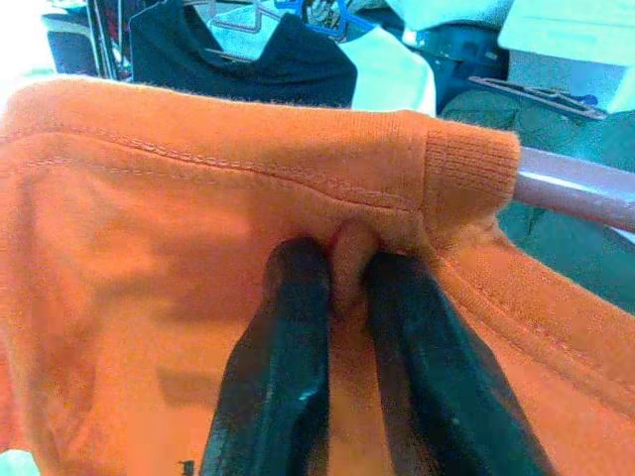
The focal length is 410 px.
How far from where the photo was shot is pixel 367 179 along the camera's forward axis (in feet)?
0.26

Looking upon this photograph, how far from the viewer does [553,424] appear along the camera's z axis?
85mm

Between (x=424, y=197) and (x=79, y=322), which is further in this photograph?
(x=79, y=322)

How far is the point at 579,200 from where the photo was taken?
0.251 ft

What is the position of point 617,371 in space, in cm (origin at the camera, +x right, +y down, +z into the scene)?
(6.0, 2.8, 8.1)

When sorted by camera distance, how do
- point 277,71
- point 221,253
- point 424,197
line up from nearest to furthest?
1. point 424,197
2. point 221,253
3. point 277,71

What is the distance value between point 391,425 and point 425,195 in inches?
1.65

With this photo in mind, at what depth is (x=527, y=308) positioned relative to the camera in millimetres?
87

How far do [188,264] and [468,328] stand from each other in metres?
0.07

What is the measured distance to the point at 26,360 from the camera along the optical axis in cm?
11.5

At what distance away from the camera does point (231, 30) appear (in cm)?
60.2

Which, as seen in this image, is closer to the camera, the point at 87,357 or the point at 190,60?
the point at 87,357

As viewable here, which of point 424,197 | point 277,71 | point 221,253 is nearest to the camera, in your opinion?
point 424,197

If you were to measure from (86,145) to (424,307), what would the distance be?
81 mm

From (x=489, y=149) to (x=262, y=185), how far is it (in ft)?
0.15

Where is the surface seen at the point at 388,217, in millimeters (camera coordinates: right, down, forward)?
(13, -4, 81)

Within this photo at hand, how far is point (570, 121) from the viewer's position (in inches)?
36.47

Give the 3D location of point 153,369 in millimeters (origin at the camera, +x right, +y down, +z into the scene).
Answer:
(-52, 41, 123)

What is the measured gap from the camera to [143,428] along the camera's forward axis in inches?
5.00

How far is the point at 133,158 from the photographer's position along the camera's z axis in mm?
90

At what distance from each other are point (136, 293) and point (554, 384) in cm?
10.6

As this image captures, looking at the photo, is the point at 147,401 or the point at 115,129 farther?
the point at 147,401

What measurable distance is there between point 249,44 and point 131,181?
584 mm
